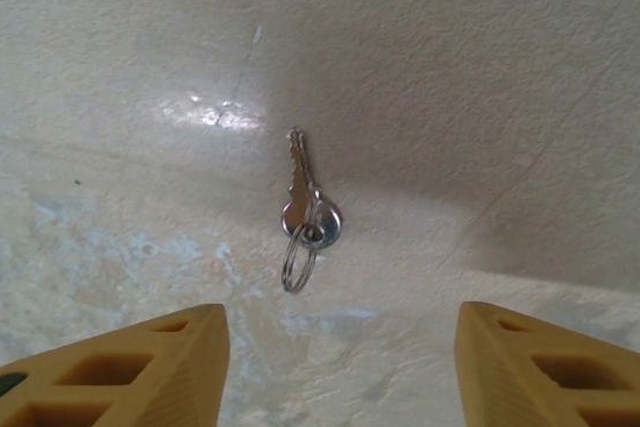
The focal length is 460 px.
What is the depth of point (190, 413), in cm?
7.3
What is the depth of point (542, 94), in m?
0.083
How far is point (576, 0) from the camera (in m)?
0.074
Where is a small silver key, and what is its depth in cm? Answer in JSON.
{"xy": [308, 208], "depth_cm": 10.6}
